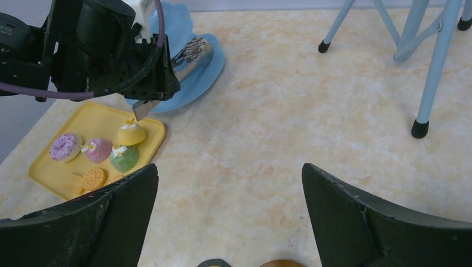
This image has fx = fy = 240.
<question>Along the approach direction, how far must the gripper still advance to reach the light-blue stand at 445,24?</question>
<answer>Something like 7.3 in.</answer>
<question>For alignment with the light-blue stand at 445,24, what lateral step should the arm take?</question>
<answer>Approximately 9.4 in right.</answer>
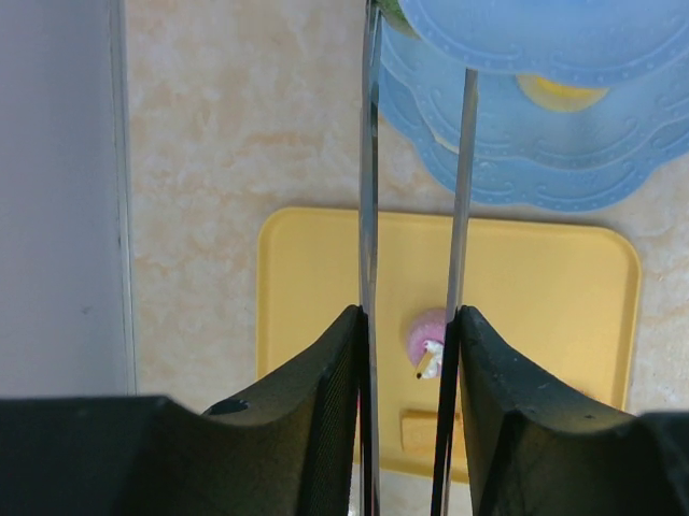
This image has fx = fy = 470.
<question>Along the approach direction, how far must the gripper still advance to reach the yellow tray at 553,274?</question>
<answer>Something like 5.5 in.</answer>
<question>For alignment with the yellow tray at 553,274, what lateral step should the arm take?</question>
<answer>Approximately 4.3 in right.</answer>
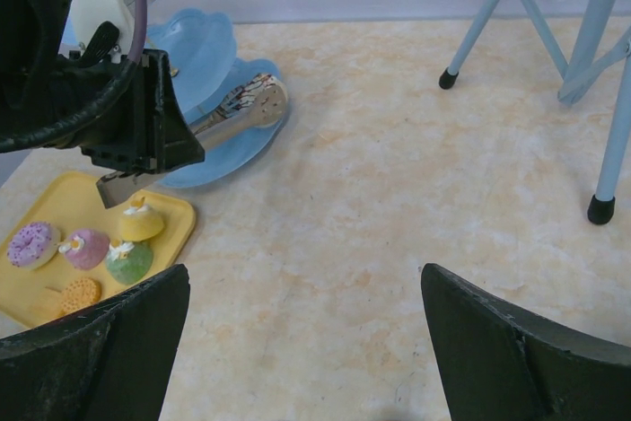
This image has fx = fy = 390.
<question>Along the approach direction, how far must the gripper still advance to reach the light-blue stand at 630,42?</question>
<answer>Something like 7.6 in.</answer>
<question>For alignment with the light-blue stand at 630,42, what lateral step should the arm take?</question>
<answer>Approximately 9.1 in right.</answer>
